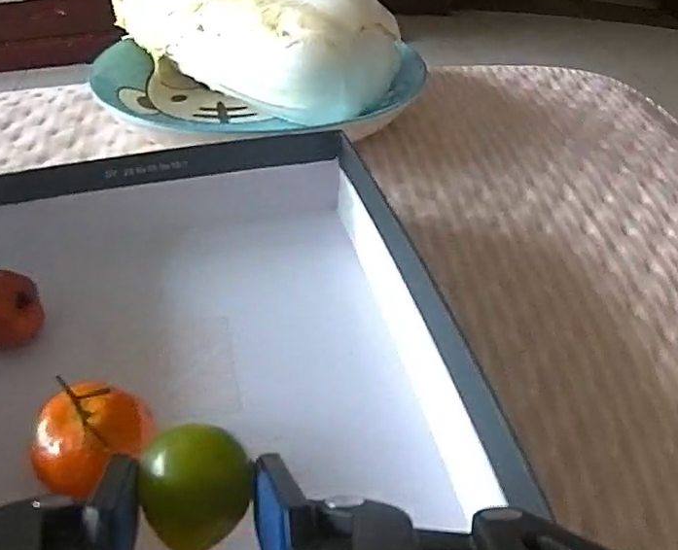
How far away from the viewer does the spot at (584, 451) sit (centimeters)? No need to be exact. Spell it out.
Twenty-four centimetres
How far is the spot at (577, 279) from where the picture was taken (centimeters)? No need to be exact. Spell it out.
Thirty-two centimetres
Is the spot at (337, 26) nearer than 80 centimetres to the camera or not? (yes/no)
Yes
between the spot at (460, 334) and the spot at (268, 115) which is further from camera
The spot at (268, 115)
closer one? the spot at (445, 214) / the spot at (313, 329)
The spot at (313, 329)
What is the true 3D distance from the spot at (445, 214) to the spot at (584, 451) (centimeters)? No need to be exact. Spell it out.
Fifteen centimetres
